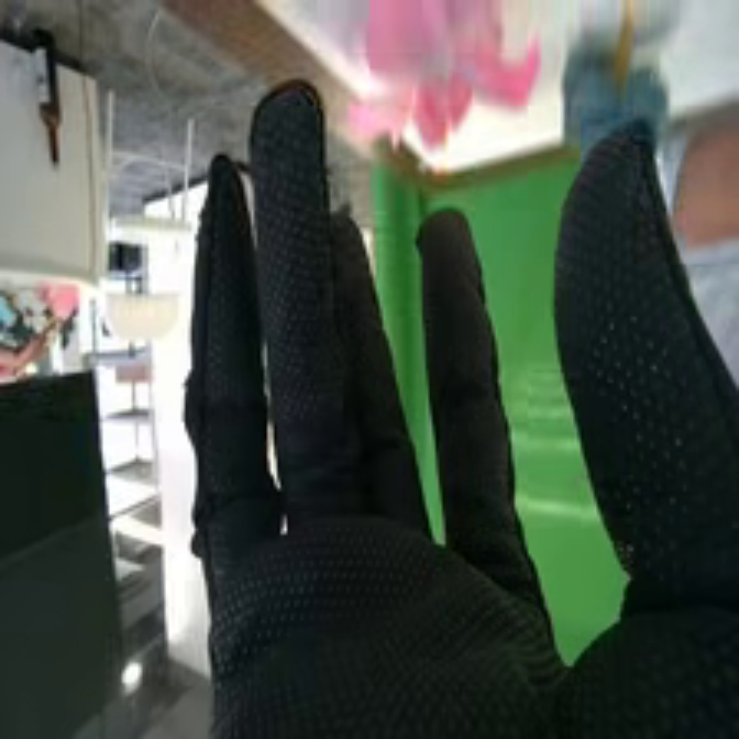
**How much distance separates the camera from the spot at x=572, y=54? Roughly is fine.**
About 0.17 meters from the camera.

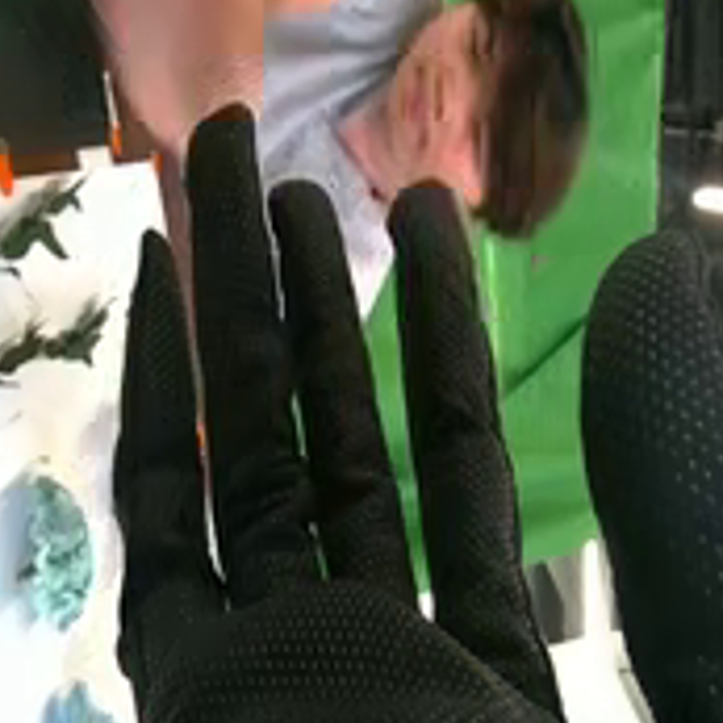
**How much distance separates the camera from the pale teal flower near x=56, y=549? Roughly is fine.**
About 0.22 meters from the camera.

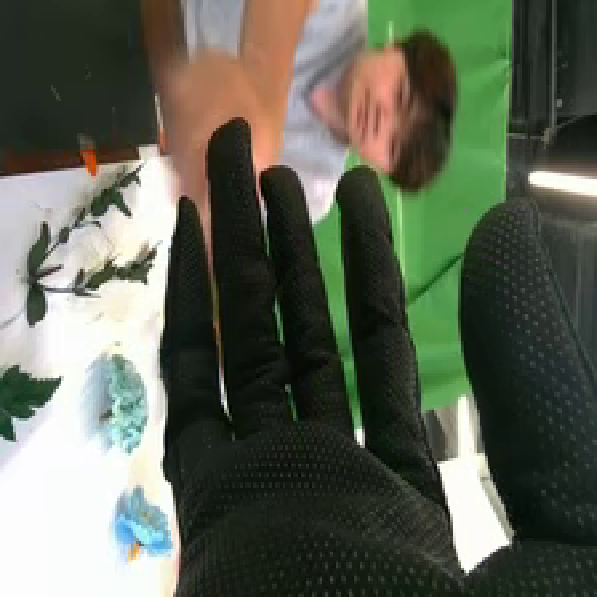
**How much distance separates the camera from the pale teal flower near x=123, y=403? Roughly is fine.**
About 0.23 meters from the camera.

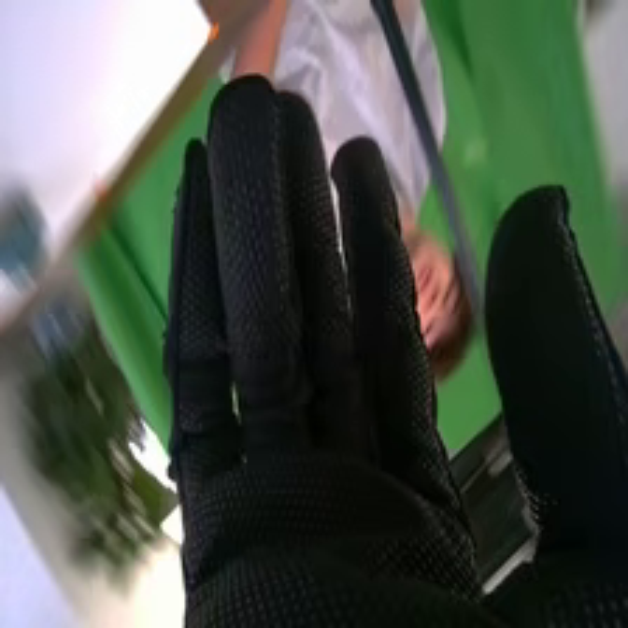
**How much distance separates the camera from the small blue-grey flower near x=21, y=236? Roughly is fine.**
About 0.25 meters from the camera.

